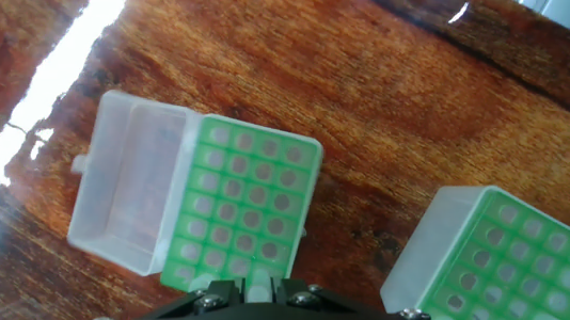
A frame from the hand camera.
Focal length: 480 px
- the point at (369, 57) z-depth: 45.7 centimetres.
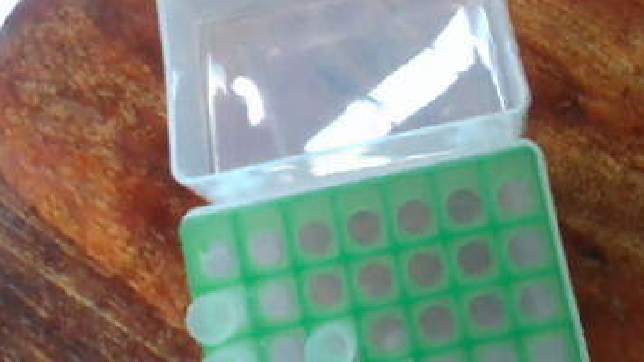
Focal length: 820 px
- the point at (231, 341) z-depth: 27.4 centimetres.
